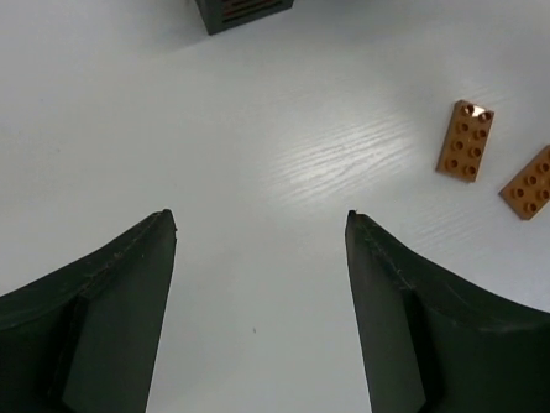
end effector to the orange-tan lego at pixel 466,135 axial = 8 inches
L/R of the orange-tan lego at pixel 466,135 w.r.t. gripper = right
